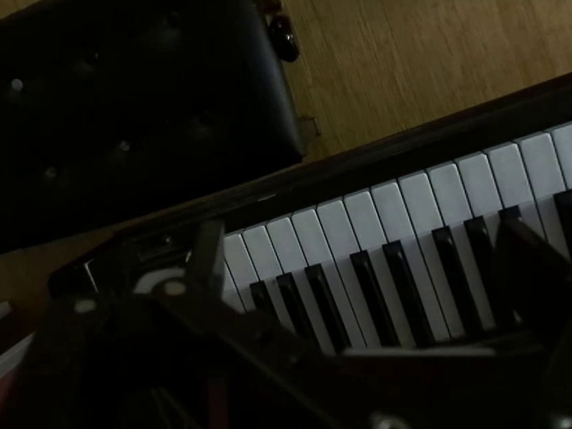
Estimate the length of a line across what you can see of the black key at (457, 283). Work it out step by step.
Real size ≈ 10.0 cm
Edge pixels: (439, 228), (476, 337)
Size in the image = √((476 − 439)² + (337 − 228)²) = 115 px
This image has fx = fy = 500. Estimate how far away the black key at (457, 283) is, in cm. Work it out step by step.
Depth = focal length × real size ÷ size in the image = 500 × 10.0 ÷ 115 = 43.5 cm
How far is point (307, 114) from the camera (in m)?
1.16
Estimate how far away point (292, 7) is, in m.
1.13
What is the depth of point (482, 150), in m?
0.41
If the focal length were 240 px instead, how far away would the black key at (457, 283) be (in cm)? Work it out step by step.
Depth = focal length × real size ÷ size in the image = 240 × 10.0 ÷ 115 = 20.9 cm
